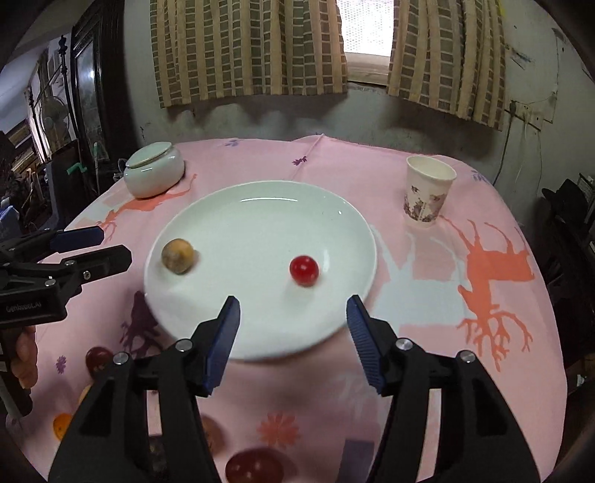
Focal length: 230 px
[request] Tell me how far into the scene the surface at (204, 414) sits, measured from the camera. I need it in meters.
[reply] The camera is 0.14 m from the surface at (204, 414).
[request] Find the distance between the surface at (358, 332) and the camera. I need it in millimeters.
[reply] Around 98 mm.
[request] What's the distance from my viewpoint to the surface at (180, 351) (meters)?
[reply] 0.07 m, roughly.
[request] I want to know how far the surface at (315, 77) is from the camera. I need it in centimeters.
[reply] Estimated at 64 cm.
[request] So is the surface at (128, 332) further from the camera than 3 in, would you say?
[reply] yes
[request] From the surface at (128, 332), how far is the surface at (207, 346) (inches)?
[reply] About 7 in apart.
